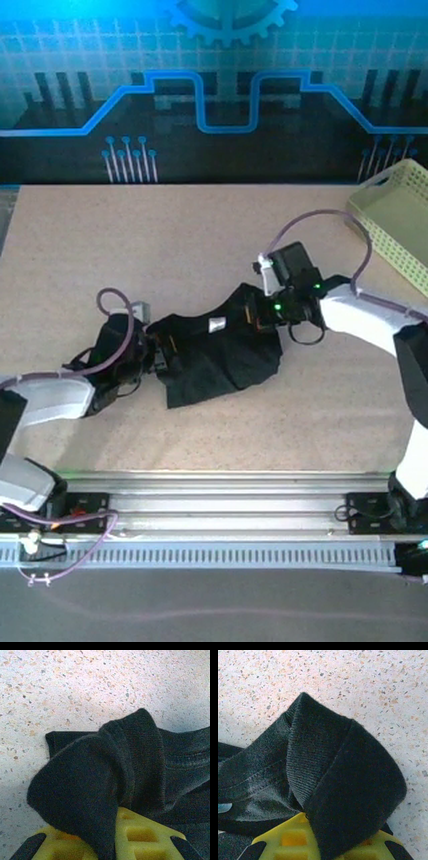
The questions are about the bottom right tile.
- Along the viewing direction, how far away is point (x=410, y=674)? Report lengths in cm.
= 13.7
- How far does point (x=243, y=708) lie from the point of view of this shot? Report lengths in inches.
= 7.5
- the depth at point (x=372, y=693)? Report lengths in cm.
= 14.6
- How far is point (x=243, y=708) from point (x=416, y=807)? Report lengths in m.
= 0.190
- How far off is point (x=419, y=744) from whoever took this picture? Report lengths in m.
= 0.130
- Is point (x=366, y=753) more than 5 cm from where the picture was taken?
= Yep.
